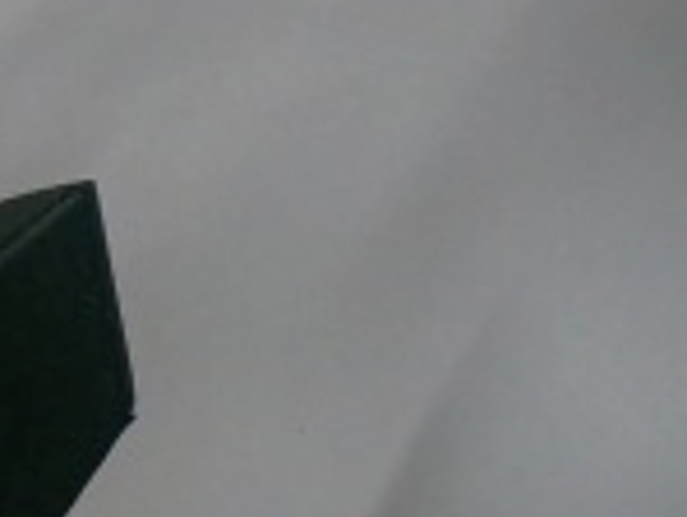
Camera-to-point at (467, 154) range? 17.2 centimetres.
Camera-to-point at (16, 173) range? 19.0 centimetres.
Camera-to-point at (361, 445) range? 14.6 centimetres.
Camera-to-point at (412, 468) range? 14.2 centimetres.
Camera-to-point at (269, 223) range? 17.2 centimetres.
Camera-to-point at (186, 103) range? 19.2 centimetres.
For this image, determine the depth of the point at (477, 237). 16.2 centimetres.
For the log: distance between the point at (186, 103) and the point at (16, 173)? 3.2 centimetres.
